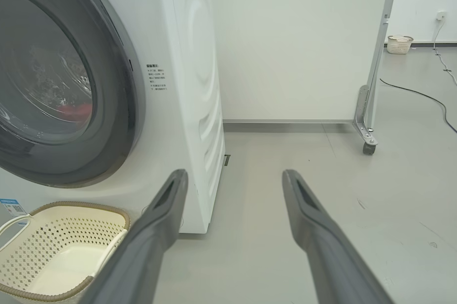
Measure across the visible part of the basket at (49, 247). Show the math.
Physical size: about 24.4 cm
Endpoints: (14, 297), (82, 202)
Apparent size = sqrt((82 - 14)^2 + (297 - 202)^2) = 117 px
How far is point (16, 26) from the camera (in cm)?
44.4
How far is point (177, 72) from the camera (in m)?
0.41
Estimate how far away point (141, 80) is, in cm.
41.6
